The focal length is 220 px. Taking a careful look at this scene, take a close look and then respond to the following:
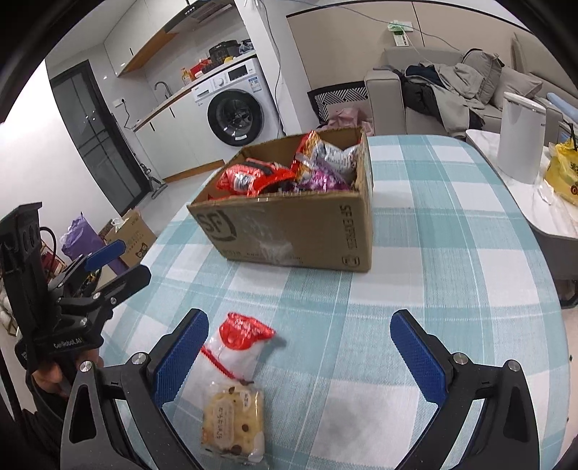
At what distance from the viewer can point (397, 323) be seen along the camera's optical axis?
0.329 feet

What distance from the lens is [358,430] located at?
131mm

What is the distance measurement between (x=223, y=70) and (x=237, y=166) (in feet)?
5.660

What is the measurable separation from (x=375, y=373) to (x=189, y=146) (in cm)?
259.1

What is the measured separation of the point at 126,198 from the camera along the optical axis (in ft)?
6.837

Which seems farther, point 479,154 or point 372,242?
point 479,154

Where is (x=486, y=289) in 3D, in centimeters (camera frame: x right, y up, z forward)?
(19.9, -4.2, 17.2)

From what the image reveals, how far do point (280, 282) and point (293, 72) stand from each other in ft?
6.038

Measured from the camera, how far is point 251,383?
0.177m

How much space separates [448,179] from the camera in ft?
0.992

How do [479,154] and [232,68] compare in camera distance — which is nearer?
[479,154]

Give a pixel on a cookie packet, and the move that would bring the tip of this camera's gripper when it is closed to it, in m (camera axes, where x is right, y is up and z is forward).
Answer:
[233,419], offset (-0.059, -0.112, 0.016)

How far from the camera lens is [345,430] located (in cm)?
13.4

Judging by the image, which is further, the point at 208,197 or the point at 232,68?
the point at 232,68

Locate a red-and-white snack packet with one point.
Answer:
(236, 347)

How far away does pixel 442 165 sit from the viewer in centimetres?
33.3

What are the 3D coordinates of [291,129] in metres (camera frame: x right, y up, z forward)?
(-0.066, 0.946, 1.558)

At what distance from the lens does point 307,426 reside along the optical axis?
0.473ft

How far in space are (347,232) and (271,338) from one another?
129 millimetres
